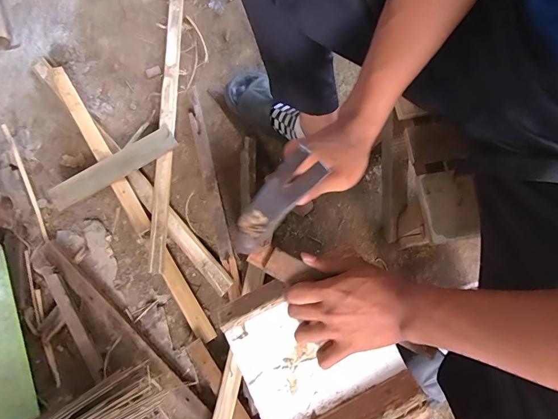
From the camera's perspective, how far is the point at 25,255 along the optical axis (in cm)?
73.7

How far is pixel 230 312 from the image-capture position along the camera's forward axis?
1.465ft

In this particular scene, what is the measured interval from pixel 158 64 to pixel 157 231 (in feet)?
1.306

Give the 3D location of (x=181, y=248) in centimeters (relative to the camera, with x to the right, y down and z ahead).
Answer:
(-20.1, 8.1, 76.2)

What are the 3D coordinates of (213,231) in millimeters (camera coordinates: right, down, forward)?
(-133, 45, 755)

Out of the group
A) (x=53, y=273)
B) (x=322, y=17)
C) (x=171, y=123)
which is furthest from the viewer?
(x=171, y=123)

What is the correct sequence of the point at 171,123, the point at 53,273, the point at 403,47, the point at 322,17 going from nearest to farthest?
the point at 403,47, the point at 322,17, the point at 53,273, the point at 171,123

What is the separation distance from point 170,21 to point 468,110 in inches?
28.61

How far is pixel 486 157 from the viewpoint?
405 millimetres

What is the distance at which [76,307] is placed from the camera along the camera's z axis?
0.716 meters

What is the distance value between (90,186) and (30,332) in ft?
0.975

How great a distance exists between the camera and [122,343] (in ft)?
2.389

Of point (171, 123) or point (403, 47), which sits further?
point (171, 123)

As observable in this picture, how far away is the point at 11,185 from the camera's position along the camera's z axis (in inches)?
30.34

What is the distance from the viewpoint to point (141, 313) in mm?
731

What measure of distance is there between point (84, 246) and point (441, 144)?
0.704 metres

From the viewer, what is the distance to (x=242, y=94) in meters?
0.780

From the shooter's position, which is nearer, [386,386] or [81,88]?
[386,386]

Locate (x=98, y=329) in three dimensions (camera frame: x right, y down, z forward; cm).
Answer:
(-35.3, 23.5, 73.1)

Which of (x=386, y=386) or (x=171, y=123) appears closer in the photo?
(x=386, y=386)

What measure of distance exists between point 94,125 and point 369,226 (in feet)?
2.062

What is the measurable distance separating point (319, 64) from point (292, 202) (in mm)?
348

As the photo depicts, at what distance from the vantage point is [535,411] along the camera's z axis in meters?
0.292
